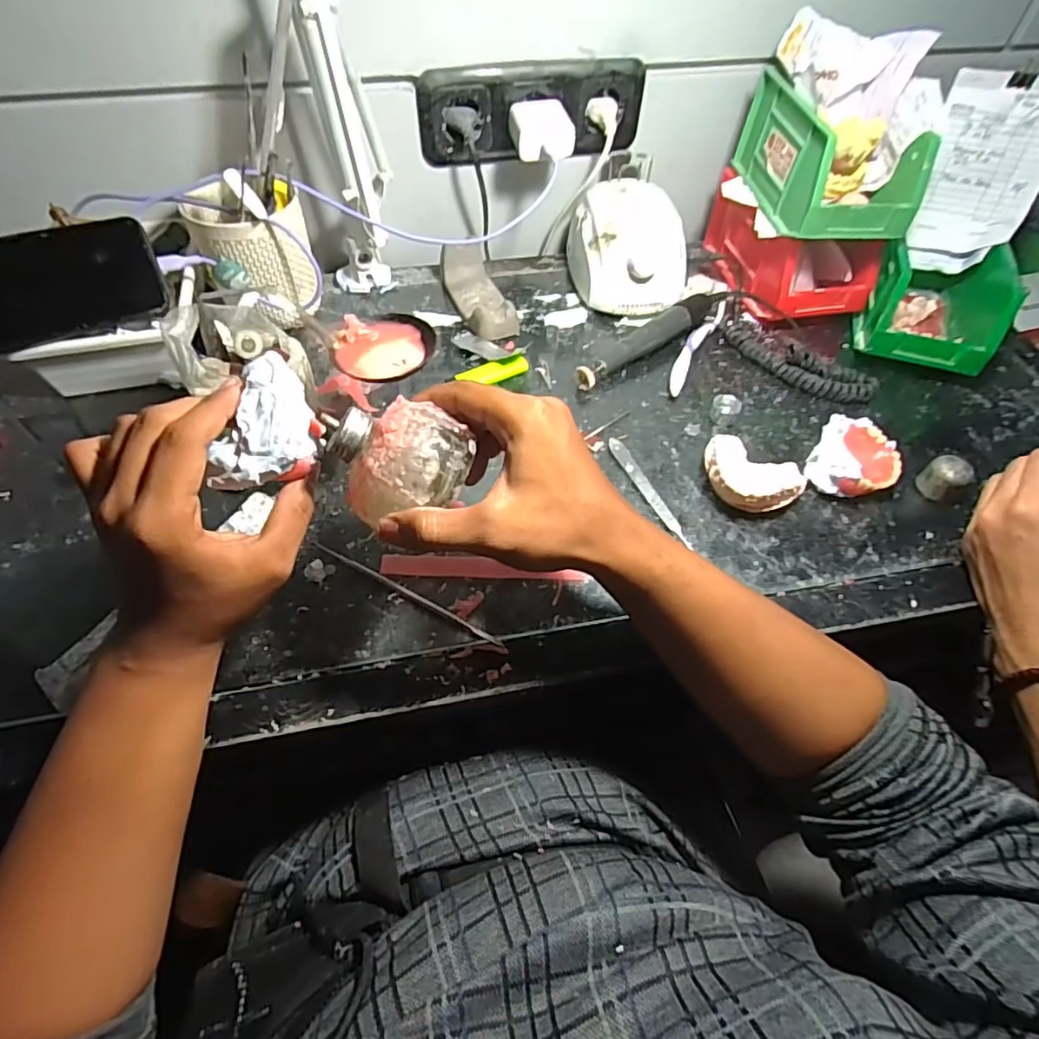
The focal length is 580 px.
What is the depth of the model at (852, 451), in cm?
47.0
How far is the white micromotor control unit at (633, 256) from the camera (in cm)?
59.9
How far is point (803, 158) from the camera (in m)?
0.490
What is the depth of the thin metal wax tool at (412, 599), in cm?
40.4
